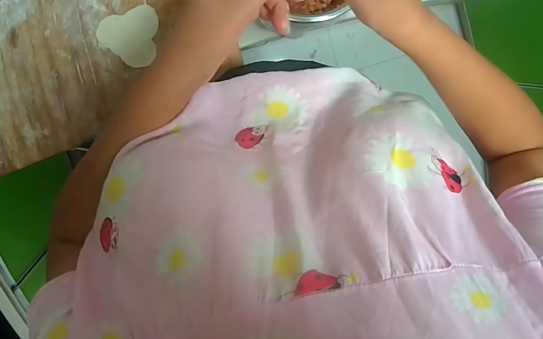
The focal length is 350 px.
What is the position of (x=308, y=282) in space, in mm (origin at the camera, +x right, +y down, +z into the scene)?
(20, 64, 187)

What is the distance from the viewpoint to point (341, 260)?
203 millimetres

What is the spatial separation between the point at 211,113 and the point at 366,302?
217 millimetres

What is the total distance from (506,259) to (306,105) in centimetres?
21.7

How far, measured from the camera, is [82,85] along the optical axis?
0.457 meters

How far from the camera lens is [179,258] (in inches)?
7.94

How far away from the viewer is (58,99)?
45.6 cm

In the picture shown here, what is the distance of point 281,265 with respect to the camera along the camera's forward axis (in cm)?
20.4

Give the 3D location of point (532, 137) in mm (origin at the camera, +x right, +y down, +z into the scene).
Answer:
(246, -23, 263)

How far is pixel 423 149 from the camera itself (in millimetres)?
250

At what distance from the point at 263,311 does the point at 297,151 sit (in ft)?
0.477

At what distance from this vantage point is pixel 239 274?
0.191m

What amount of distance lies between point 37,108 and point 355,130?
47.8 centimetres

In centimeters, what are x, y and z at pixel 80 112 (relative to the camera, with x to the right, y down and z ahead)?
(-29.2, -7.9, 46.9)

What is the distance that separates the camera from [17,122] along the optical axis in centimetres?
45.5

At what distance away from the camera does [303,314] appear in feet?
0.570
